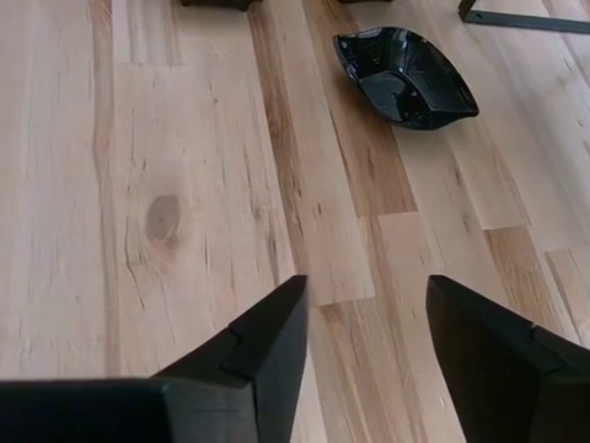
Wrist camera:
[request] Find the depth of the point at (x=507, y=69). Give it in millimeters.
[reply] 332mm
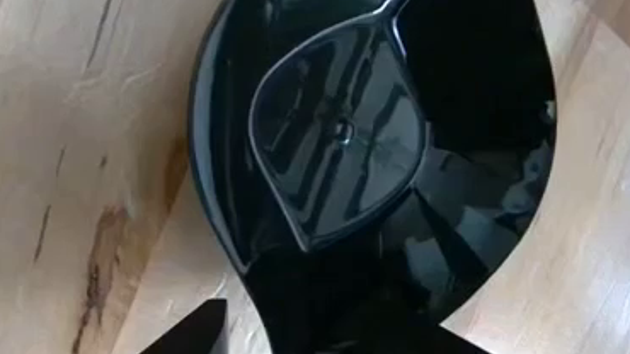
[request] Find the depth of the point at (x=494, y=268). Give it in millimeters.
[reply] 121mm
